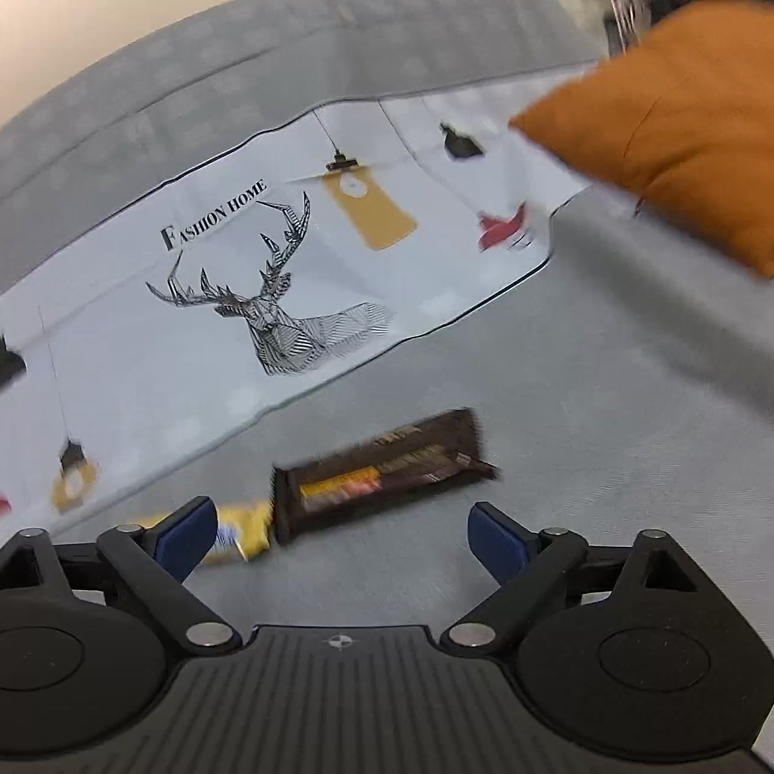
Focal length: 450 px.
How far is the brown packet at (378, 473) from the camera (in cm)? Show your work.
Real span ≈ 11.5 cm
Edges: (271, 508), (480, 440)
Span in the image = √((480 − 271)² + (508 − 440)²) = 220 px
Distance = focal length × real span / span in the image = 450 × 11.5 / 220 = 23.5 cm
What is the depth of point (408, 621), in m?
0.16
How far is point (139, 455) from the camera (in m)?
0.35
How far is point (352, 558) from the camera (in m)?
0.20
